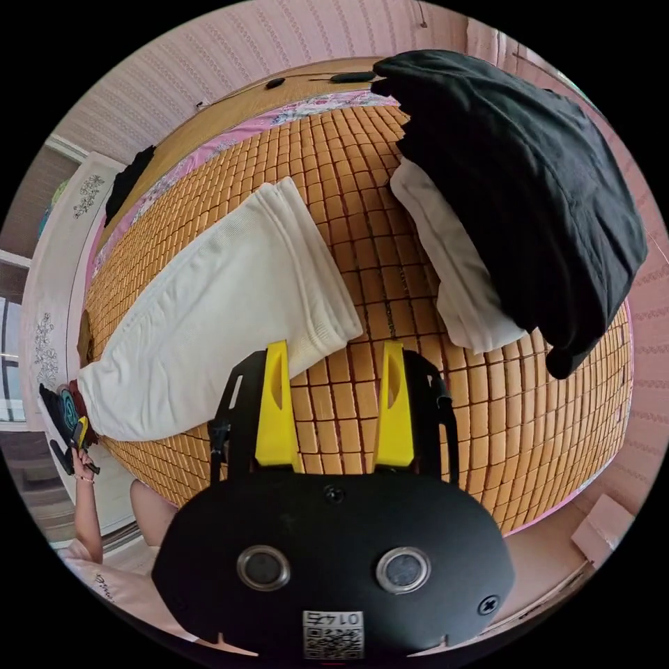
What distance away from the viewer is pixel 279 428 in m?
0.069

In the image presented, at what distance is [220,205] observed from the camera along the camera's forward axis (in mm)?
265

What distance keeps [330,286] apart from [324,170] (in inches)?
7.83

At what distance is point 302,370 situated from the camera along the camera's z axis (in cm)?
20.0

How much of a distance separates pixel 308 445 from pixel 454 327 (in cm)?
19.2

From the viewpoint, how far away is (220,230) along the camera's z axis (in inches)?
9.09

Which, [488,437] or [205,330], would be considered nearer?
[488,437]

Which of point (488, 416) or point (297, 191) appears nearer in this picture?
point (488, 416)

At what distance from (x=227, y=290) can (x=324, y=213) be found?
159 millimetres

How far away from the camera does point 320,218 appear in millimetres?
220

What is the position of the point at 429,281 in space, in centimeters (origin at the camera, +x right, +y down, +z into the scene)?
(9.8, -6.3, 18.7)

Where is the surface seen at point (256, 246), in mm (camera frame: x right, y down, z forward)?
(-102, -122, 223)

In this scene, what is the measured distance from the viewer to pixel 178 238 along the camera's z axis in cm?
28.4

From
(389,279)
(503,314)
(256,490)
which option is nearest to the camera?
(256,490)

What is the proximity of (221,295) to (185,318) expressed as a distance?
0.269 ft

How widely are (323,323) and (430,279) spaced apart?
0.122m

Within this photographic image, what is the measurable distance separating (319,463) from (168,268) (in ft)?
1.244

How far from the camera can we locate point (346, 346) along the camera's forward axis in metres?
0.200

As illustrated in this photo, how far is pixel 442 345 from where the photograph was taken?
17.9cm

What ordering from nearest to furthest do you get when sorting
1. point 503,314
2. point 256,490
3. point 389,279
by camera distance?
point 256,490 → point 503,314 → point 389,279

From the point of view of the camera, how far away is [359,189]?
211 millimetres

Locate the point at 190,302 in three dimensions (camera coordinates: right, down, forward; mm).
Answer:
(-219, -59, 244)
